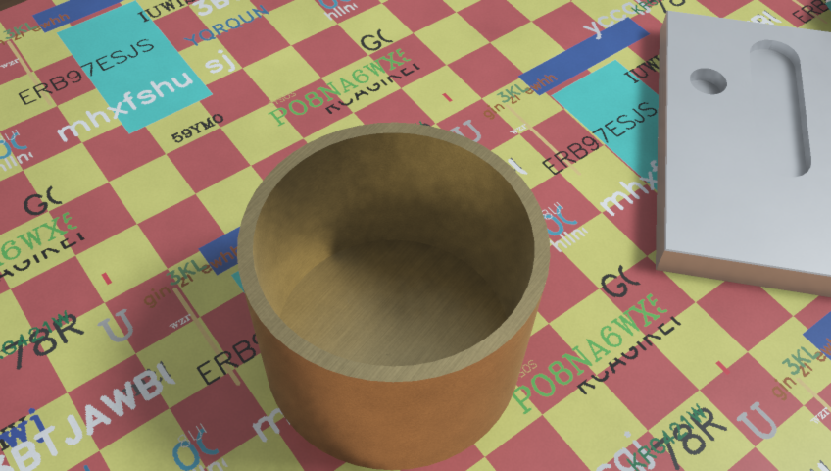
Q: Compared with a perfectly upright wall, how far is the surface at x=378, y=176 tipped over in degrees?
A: 0
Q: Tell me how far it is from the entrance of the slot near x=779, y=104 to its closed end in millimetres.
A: 6
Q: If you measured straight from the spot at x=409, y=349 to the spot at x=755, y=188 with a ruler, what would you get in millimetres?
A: 156
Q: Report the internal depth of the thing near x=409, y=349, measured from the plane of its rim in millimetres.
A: 63
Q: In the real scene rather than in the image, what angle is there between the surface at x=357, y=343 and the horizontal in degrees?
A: 0
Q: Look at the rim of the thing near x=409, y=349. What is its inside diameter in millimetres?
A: 85
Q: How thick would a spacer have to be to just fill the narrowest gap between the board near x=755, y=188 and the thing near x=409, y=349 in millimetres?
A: 62
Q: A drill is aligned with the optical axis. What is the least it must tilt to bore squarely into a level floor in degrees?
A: 35
